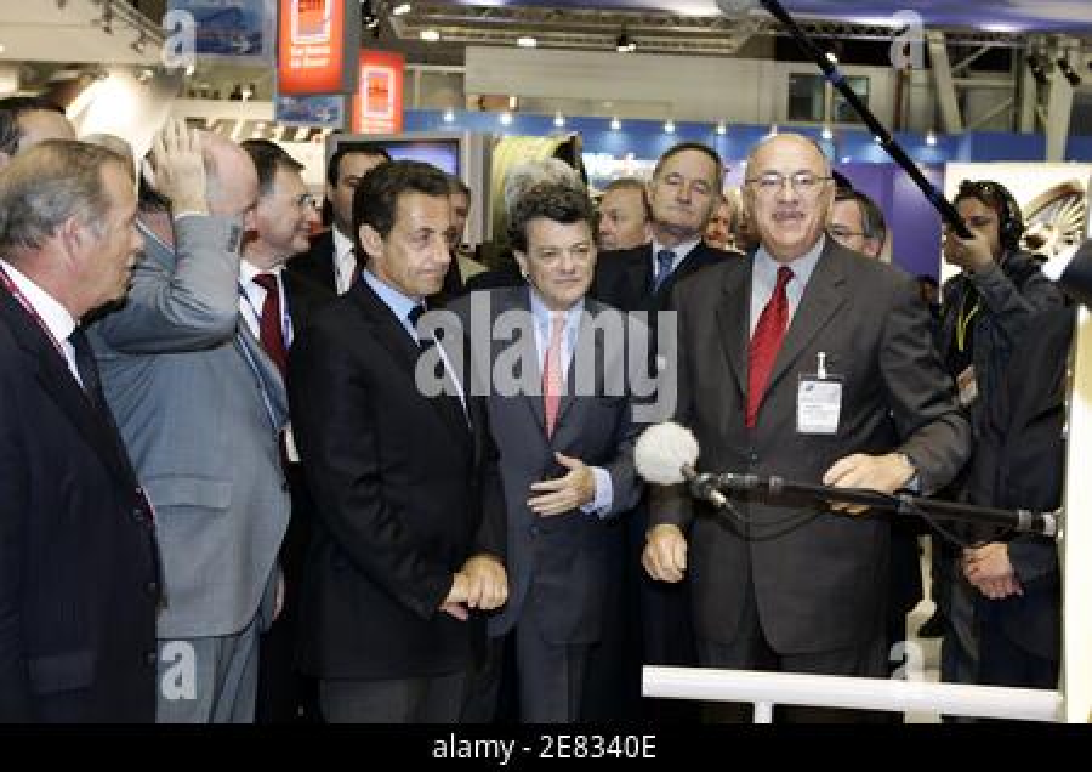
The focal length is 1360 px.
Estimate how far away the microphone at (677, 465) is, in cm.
208.6
